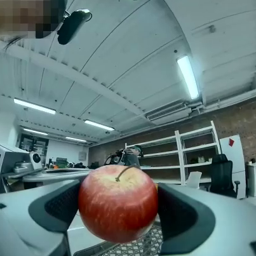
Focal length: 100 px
[request] Using depth, how far is pixel (96,62) from pixel (43,141), in feet? A rough figure will do. Format: JSON
[reply] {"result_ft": 19}
[request] From where this photo was taken, how far away is pixel (96,62), in feet? A rough figure will do. Format: JSON
[reply] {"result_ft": 5}
[request] What depth would a depth sensor at the camera report for pixel (83,112), in feet? A rough figure will do. Format: JSON
[reply] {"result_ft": 10}
[request] Which object, pixel (43,141) or pixel (83,149), has more distance to the camera? Format: JSON
[reply] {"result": "pixel (83,149)"}
[request] How far into the scene is pixel (100,96), counting from the camera, in feet? A rough figure will do. Format: JSON
[reply] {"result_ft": 8}
[request] Between pixel (103,101) and pixel (124,44), which is nearer the lens? Format: JSON
[reply] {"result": "pixel (124,44)"}
